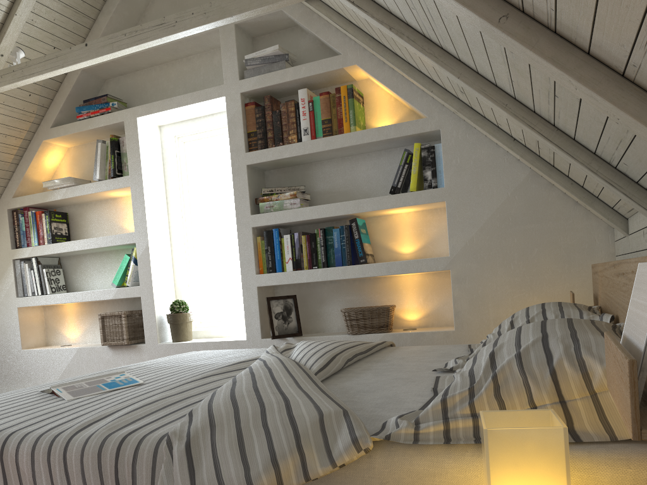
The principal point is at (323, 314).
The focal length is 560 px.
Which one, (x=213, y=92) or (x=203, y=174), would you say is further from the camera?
(x=203, y=174)

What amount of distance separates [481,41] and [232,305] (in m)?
2.54

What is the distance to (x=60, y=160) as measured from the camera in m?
3.73

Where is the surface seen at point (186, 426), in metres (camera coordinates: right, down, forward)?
(-0.25, 0.21, 1.02)

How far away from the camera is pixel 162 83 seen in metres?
3.38

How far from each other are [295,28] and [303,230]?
109 cm

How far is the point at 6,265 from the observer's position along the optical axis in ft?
12.2

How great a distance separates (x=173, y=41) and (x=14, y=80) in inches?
33.5

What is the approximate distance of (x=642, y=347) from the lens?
586mm

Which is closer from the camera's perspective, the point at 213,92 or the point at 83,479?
the point at 83,479

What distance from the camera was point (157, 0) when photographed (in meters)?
3.35

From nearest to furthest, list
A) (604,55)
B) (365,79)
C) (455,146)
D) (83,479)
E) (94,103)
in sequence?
(604,55) < (83,479) < (455,146) < (365,79) < (94,103)

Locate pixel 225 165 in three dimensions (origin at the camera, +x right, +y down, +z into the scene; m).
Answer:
(-0.60, -0.93, 3.44)

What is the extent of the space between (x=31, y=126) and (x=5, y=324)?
51.8 inches

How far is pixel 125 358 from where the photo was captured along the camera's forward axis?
3.39 meters

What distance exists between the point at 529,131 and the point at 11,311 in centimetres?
351

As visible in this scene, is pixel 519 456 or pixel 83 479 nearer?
pixel 519 456

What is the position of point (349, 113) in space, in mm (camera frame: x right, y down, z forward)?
(128, -1001, 2769)

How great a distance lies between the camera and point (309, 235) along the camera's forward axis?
2.91 m

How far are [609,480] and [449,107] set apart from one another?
1.69m

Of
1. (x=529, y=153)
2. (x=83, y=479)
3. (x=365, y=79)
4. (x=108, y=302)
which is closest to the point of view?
(x=83, y=479)

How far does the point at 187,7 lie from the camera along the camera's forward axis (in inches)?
129

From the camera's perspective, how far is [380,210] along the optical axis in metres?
2.73
